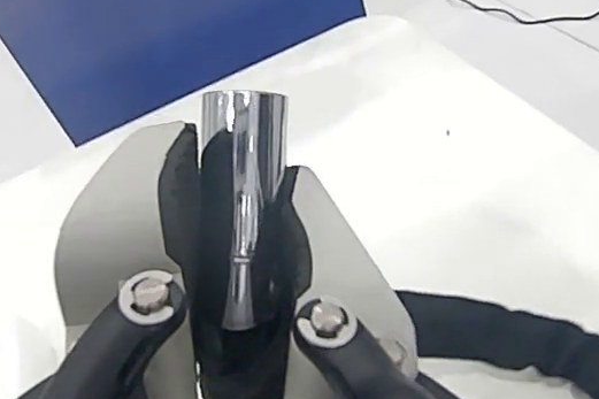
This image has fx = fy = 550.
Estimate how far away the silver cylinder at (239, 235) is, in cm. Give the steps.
Real size ≈ 5.0 cm
Edge pixels: (236, 330), (244, 91)
Apparent size = sqrt((244 - 236)^2 + (330 - 91)^2) = 239 px
Distance = focal length * real size / apparent size = 550 * 5.0 / 239 = 11.5 cm
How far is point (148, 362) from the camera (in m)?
0.08
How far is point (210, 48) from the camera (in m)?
0.65
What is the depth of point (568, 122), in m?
1.25
